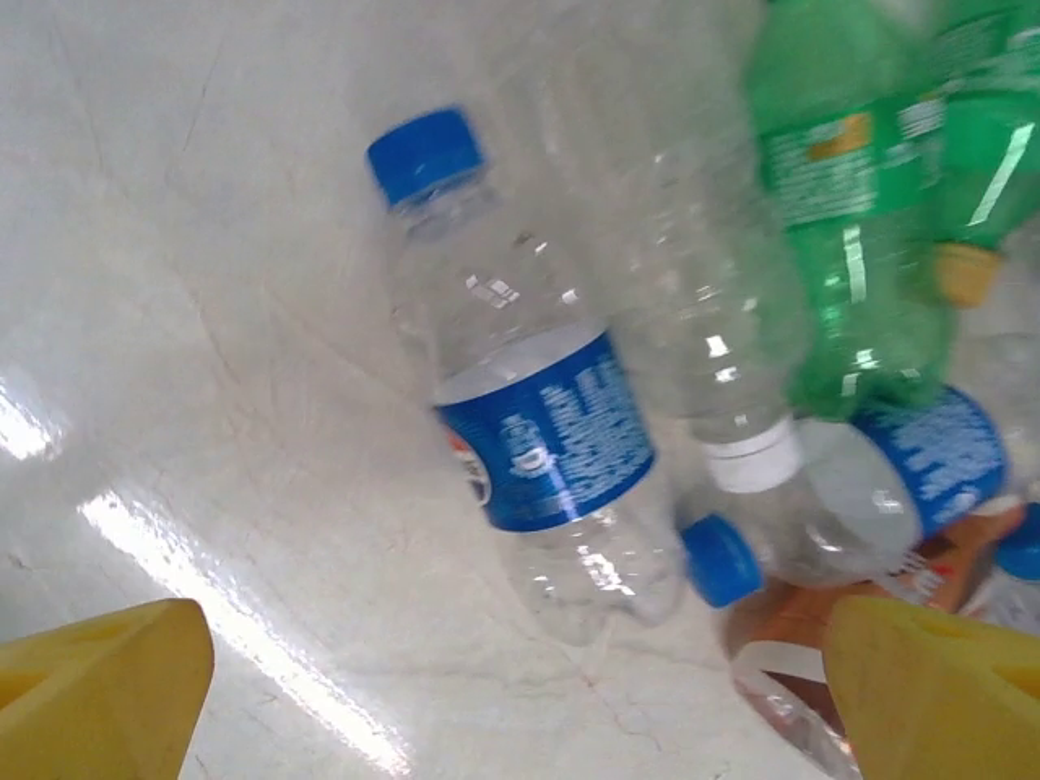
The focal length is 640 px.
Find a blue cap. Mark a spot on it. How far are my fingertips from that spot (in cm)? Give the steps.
Where the fingertips would meet: pixel (516, 633), depth ≈ 9.3 cm
Blue cap: pixel (431, 150), depth ≈ 16.3 cm
Forward = object depth - fingertip depth = 16.3 - 9.3 = 7.0 cm
Right of the fingertips ≈ -2.1 cm
Down from the fingertips ≈ -9.7 cm
Total distance = √(forward² + right² + down²) = √(7.0² + (-2.1)² + (-9.7)²) = 12.1 cm
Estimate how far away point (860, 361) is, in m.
0.21
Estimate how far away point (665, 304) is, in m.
0.18
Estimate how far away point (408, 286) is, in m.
0.17
